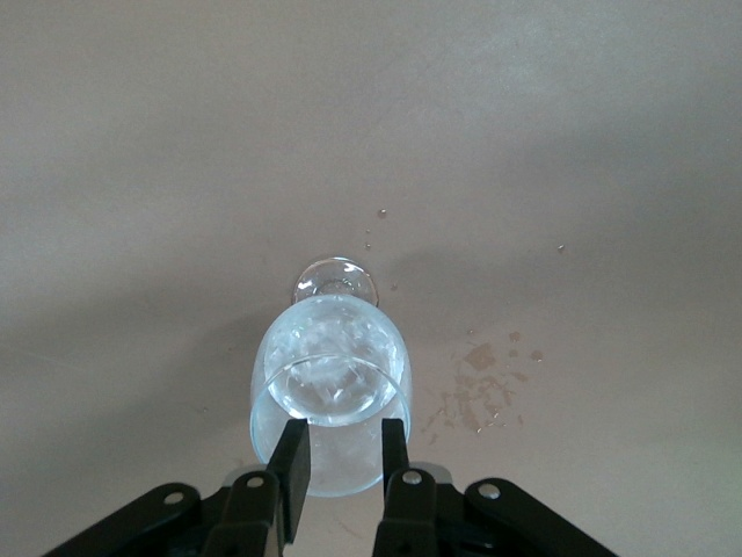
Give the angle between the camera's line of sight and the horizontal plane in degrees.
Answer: 77°
